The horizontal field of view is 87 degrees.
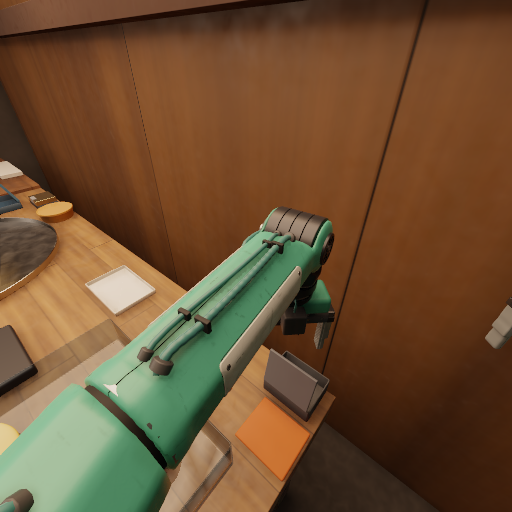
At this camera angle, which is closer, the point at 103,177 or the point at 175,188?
the point at 175,188

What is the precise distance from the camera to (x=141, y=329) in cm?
83.1

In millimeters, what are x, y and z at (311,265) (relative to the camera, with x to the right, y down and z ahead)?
(61, 10, 294)

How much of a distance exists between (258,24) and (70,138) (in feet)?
5.418

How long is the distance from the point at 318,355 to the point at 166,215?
0.983 meters

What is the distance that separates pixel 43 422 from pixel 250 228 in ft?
2.940

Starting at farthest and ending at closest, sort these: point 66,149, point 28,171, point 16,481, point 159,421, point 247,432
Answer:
point 28,171 → point 66,149 → point 247,432 → point 159,421 → point 16,481

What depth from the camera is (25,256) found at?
1121 millimetres

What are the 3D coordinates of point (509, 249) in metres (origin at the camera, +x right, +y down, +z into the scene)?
(0.502, -0.013, 0.532)

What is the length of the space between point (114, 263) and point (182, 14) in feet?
2.861

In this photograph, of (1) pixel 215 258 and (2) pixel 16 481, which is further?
(1) pixel 215 258

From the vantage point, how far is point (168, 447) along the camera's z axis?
142 mm

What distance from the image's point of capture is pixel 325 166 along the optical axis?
0.702 meters

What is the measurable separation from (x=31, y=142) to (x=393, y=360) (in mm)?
3162

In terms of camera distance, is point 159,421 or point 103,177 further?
point 103,177

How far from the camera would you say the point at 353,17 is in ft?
1.727

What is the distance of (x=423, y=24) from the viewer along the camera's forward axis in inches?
18.44

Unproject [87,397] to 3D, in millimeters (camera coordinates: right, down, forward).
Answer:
(-86, 72, 138)

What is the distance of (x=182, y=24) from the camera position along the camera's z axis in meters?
0.792

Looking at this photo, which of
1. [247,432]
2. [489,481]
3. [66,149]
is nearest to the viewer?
[247,432]

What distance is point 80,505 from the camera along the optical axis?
0.109 m

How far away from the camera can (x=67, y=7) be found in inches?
39.54

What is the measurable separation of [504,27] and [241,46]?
54.8 cm
